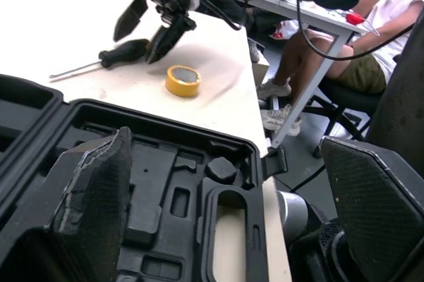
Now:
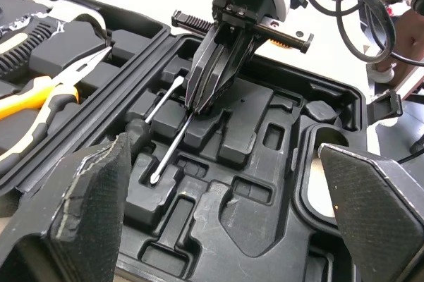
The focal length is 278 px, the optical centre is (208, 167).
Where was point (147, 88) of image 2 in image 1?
[39, 172]
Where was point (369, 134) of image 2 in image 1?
[264, 188]
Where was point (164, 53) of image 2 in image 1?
[57, 125]
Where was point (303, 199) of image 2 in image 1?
[209, 277]
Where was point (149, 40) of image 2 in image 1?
[38, 111]
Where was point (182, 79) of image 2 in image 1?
hidden
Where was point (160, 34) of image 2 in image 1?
[51, 103]
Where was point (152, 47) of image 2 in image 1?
[43, 119]
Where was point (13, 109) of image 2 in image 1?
out of view
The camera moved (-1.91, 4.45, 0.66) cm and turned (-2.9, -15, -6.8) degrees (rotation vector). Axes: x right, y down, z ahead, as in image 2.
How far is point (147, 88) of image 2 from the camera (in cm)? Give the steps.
Match in image 1: (39, 172)
Lens distortion: small
With the camera's turn undone = (39, 172) rotated by (2.9, 15, 6.8) degrees = (128, 144)
Shift in y = 144 - 88 = 56 px
Pixels from centre = 144 - 167 = -23 px
Depth = (focal length · move down - pixels from centre · move ahead) / shift = (278 · 4.45 - (-23) · 0.66) / 56 = (1237.1 - (-15.18)) / 56 = 1252.28 / 56 = 22.4 cm
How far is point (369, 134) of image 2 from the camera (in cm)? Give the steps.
Match in image 1: (264, 188)
Lens distortion: small
With the camera's turn undone = (264, 188) rotated by (2.9, 15, 6.8) degrees = (343, 187)
Shift in y = 187 - 134 = 53 px
Pixels from centre = 187 - 167 = 20 px
Depth = (focal length · move down - pixels from centre · move ahead) / shift = (278 · 4.45 - 20 · 0.66) / 53 = (1237.1 - 13.2) / 53 = 1223.9 / 53 = 23.1 cm
